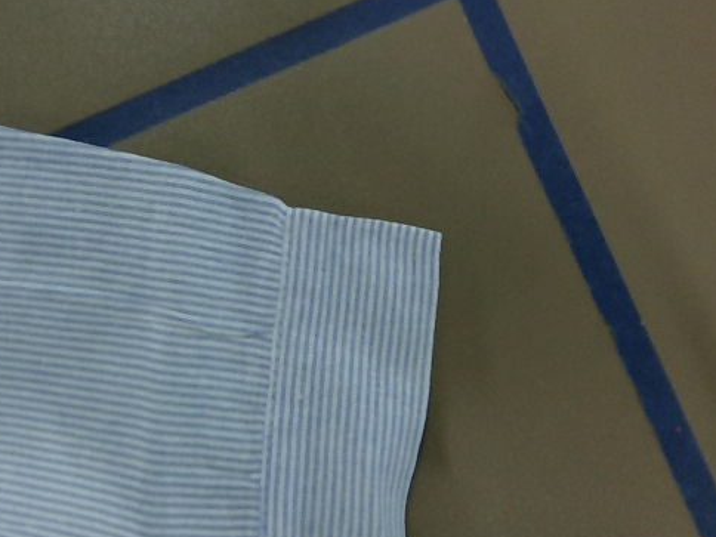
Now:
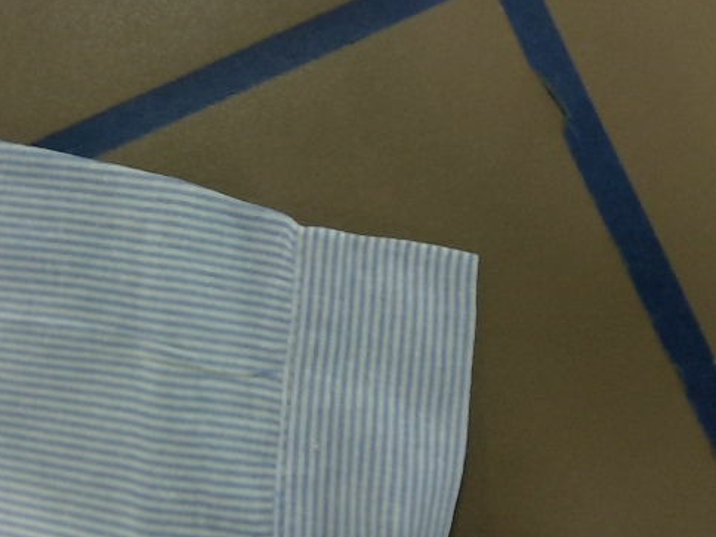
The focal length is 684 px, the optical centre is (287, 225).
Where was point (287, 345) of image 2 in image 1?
[276, 310]
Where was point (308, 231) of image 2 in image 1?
[295, 212]
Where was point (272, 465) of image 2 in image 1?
[262, 413]
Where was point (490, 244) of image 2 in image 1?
[452, 224]
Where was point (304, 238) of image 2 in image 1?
[291, 218]
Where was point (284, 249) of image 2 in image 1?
[274, 227]
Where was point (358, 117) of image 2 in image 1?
[341, 112]
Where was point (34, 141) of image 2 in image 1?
[54, 131]
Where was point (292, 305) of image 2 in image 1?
[280, 276]
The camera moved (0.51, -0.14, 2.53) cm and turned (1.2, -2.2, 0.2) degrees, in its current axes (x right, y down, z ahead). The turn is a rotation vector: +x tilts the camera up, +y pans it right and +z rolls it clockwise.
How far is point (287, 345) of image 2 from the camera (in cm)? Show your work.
In image 1: (276, 310)
Lens distortion: small
With the camera's turn undone = (276, 310) rotated by (-1.2, 2.2, -0.2) degrees = (303, 325)
Shift in y = 325 - 345 = -20 px
Pixels from centre = 325 - 225 = 100 px
Depth = (focal length * move down - pixels from centre * move ahead) / shift = (684 * (-0.14) - 100 * 2.53) / (-20) = (-95.76 - 253) / (-20) = -348.76 / (-20) = 17.4 cm
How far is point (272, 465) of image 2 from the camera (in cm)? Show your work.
In image 1: (262, 413)
Lens distortion: small
With the camera's turn undone = (262, 413) rotated by (-1.2, 2.2, -0.2) degrees = (289, 428)
Shift in y = 428 - 465 = -37 px
Pixels from centre = 428 - 225 = 203 px
Depth = (focal length * move down - pixels from centre * move ahead) / shift = (684 * (-0.14) - 203 * 2.53) / (-37) = (-95.76 - 513.59) / (-37) = -609.35 / (-37) = 16.5 cm
